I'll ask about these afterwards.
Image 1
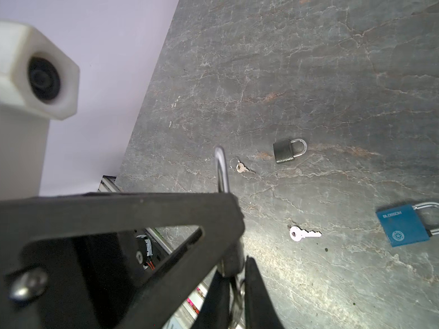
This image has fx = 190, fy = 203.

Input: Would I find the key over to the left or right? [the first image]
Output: Right
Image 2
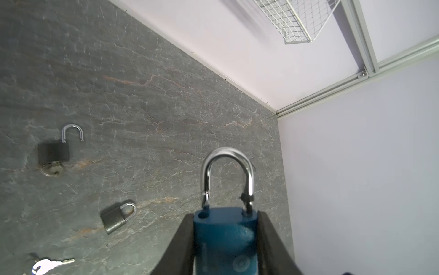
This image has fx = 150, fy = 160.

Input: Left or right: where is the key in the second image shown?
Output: Left
